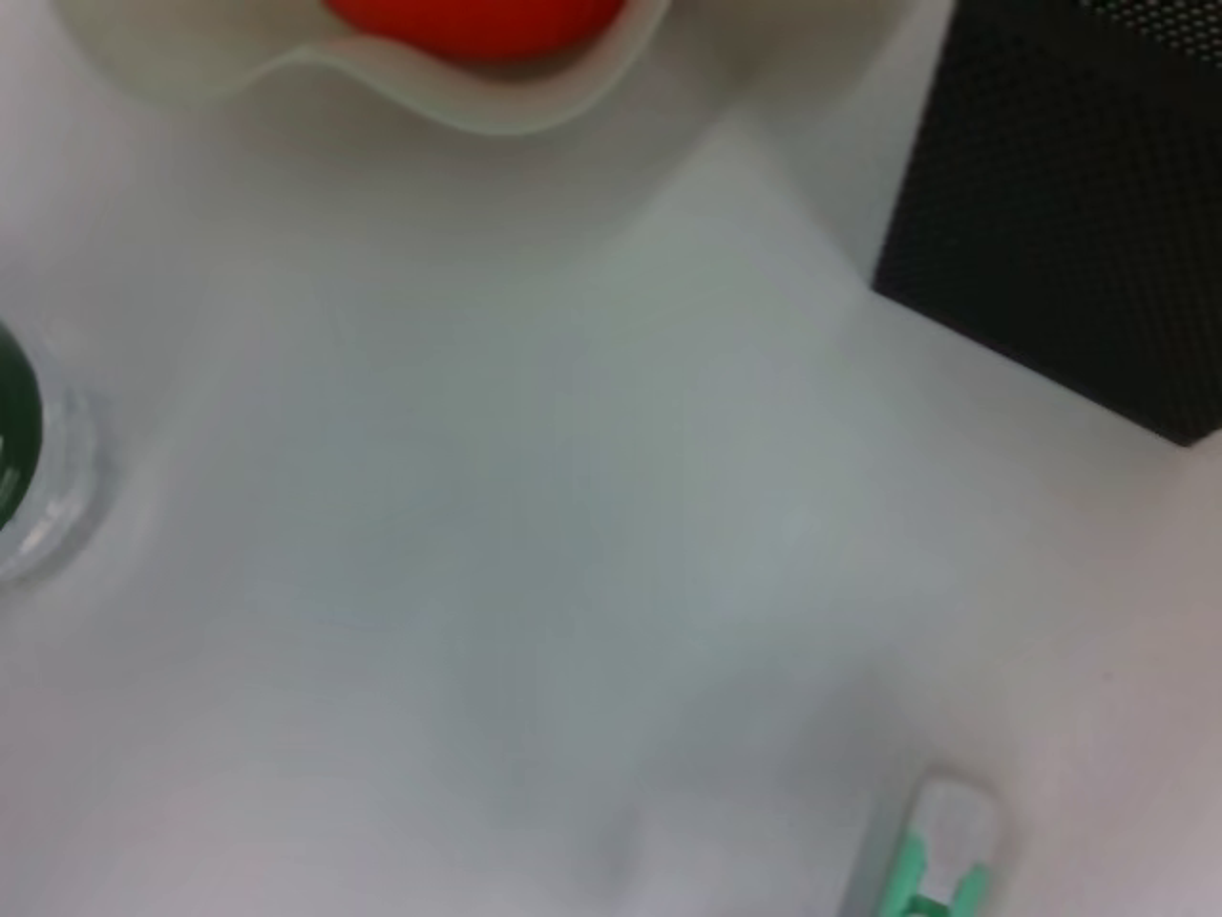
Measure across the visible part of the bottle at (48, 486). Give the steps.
Physical span ~ 4.8 cm
Opposite edges: (48, 354), (48, 562)
Span in the image = 562 - 354 = 208 px
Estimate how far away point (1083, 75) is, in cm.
15.1
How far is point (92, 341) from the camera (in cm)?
26.5
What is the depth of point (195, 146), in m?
0.273
